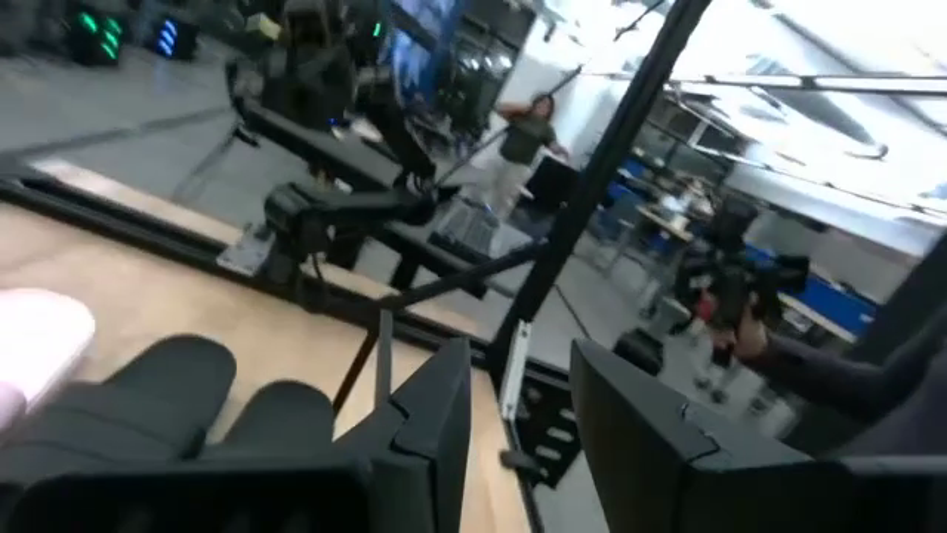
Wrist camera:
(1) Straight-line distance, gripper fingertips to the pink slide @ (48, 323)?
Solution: ~16 inches.
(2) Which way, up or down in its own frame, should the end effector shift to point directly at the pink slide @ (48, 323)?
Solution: Down.
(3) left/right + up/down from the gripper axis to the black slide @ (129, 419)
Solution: 9 inches to the left; 5 inches down.
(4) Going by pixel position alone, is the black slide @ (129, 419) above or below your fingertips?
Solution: Below.
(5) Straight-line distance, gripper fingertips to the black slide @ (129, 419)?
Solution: ~12 inches.
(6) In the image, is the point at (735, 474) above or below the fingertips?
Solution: Below.
